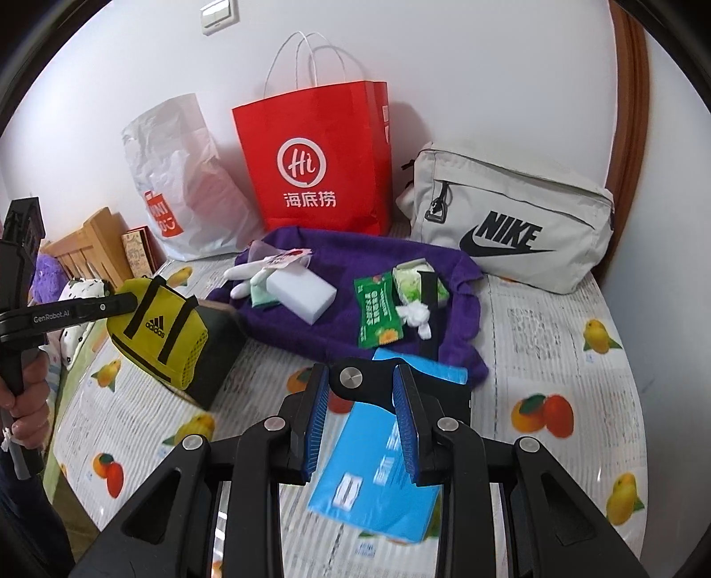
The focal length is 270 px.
So how much further back is the green packet @ (377, 311) than the blue tissue pack @ (377, 467), then?
A: 6.7 inches
B: 13.9 inches
C: 3.2 inches
A
So how much further back is the red paper bag @ (320, 164) than the silver round stud @ (351, 378), then?
A: 4.8 inches
B: 10.0 inches
C: 7.0 inches
B
So how much further back is the surface at (336, 249) than the green tissue pack @ (413, 280), then?
A: 3.6 inches
B: 6.7 inches
A
Distance between the red paper bag @ (320, 164) and the white Miniso plastic bag @ (186, 186) please
A: 9.0 inches
B: 14.4 inches
A
Compute the depth of the white glove @ (249, 275) in camera coordinates.
A: 14.5 inches
B: 22.0 inches
C: 33.4 inches
A
Find the distance between the white Miniso plastic bag @ (186, 186) and the camera.
A: 14.1 inches
B: 23.2 inches
C: 38.1 inches
A
Work out how far the green tissue pack @ (413, 280) is from the white glove @ (249, 275).
A: 4.7 inches
B: 9.1 inches
C: 2.5 inches
D: 17.4 inches
B
